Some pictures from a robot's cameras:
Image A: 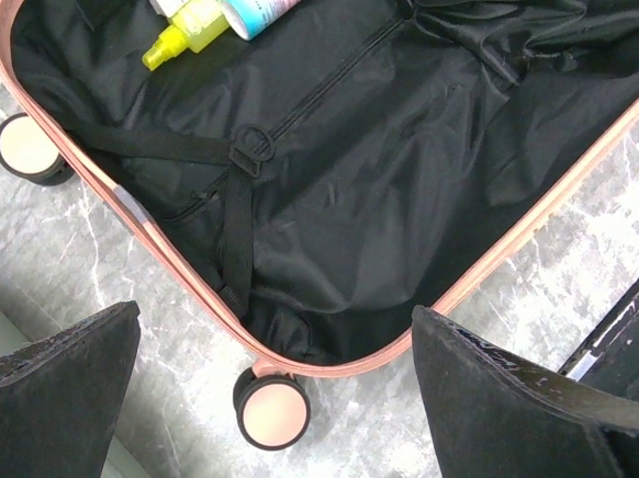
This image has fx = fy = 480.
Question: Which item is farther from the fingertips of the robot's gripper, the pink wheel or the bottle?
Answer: the bottle

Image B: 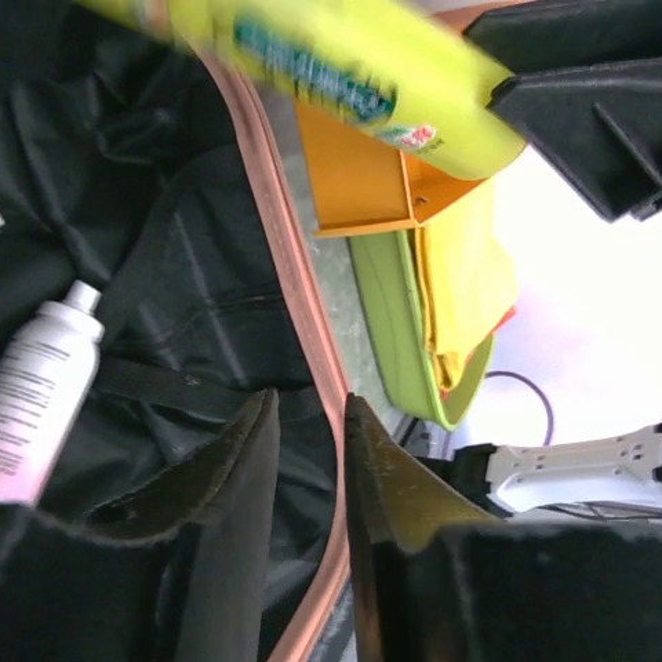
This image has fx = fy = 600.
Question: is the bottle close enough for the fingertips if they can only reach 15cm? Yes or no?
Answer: no

